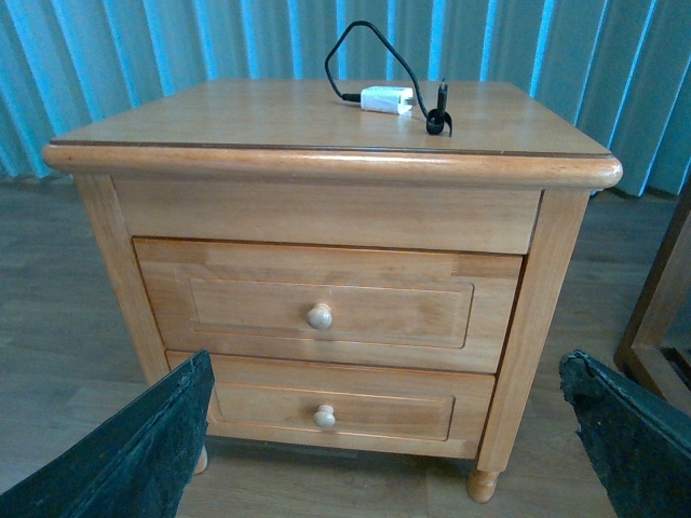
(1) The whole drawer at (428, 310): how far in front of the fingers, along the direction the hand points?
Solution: 11 inches
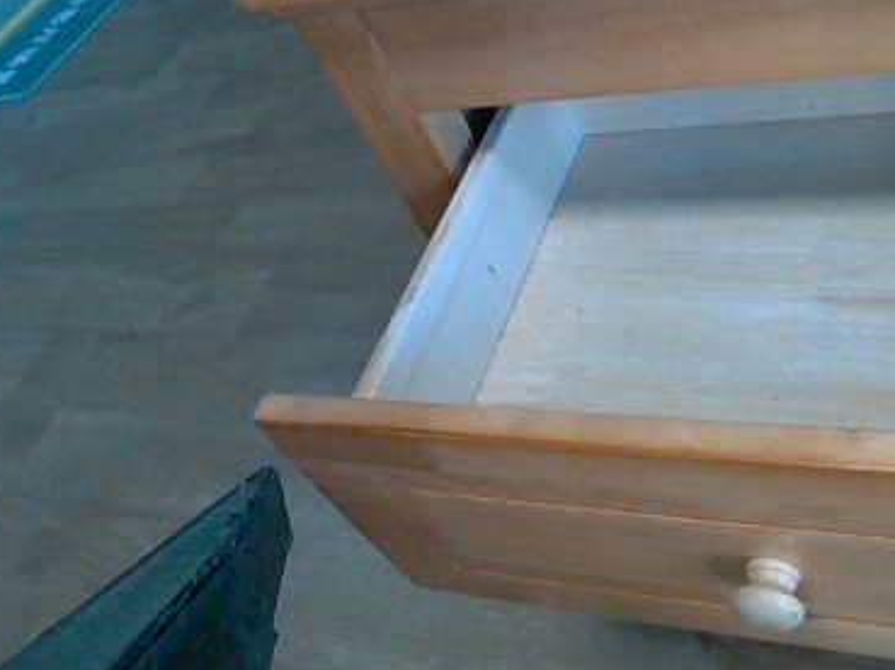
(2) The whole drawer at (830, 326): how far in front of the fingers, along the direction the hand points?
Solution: 12 inches
